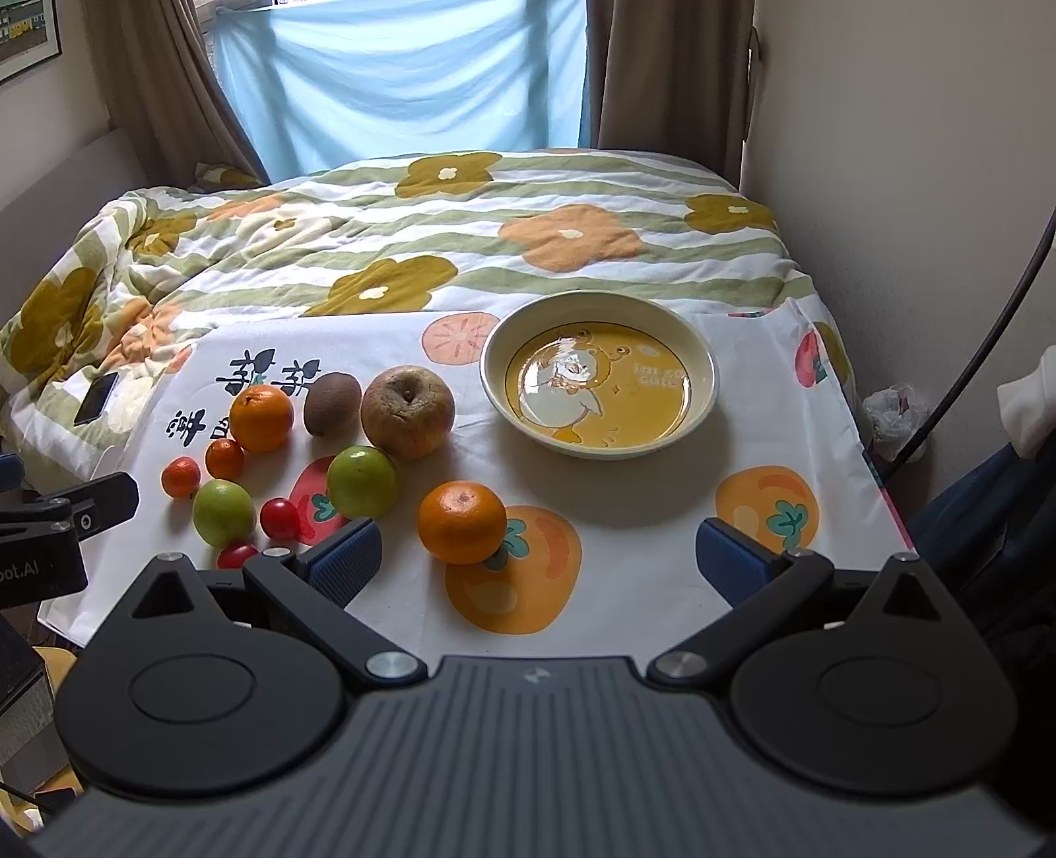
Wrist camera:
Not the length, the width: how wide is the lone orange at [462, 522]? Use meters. 0.057 m
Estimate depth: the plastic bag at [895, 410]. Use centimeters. 73.8 cm
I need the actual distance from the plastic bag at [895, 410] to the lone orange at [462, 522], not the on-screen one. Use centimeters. 84.6 cm
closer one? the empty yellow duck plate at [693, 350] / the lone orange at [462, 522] The lone orange
